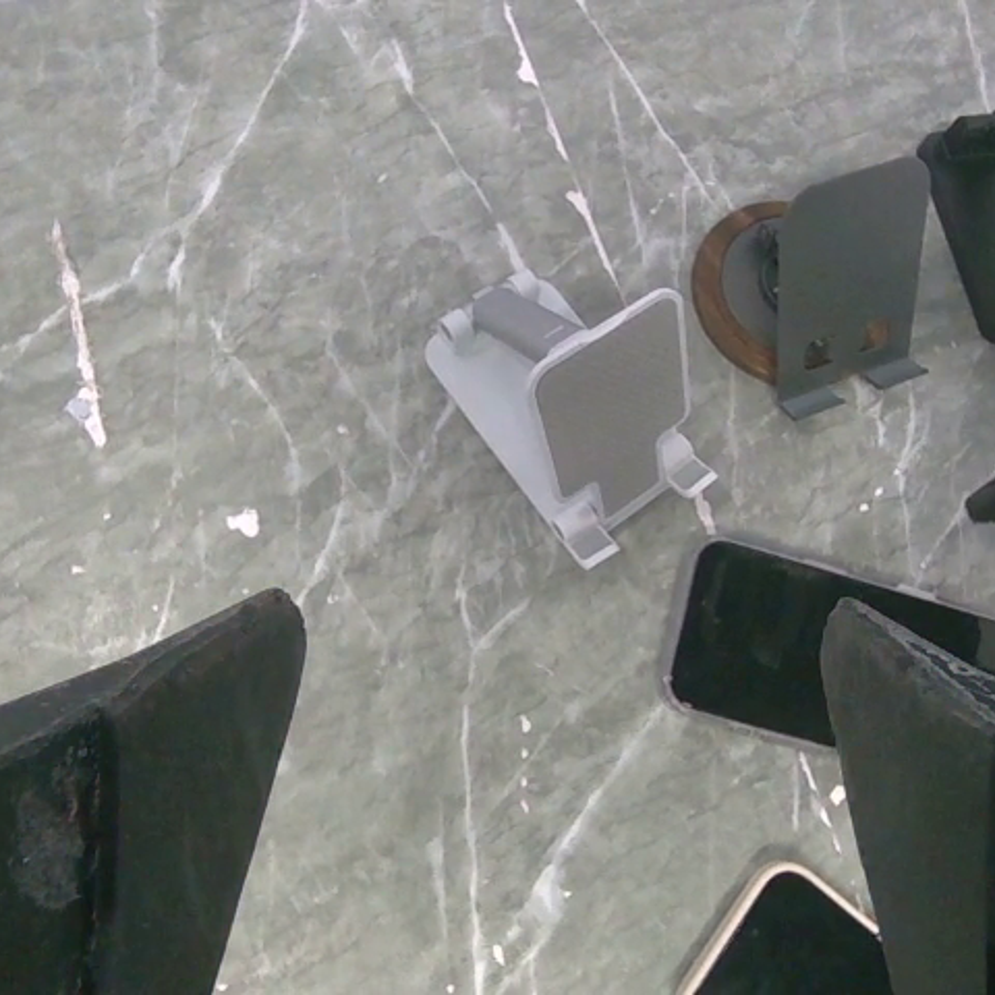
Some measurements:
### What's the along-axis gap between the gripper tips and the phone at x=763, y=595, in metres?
0.122m

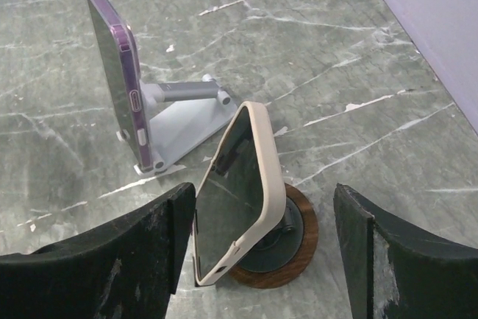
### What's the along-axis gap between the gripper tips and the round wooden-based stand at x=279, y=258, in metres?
0.020m

